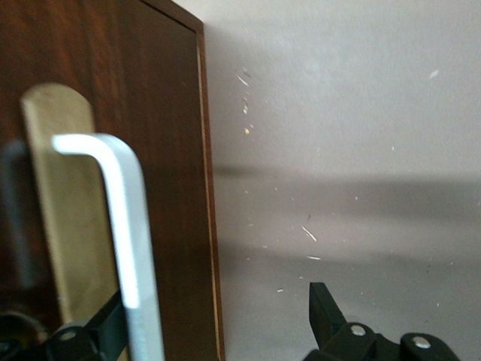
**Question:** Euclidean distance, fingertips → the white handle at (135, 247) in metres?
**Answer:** 0.066 m.

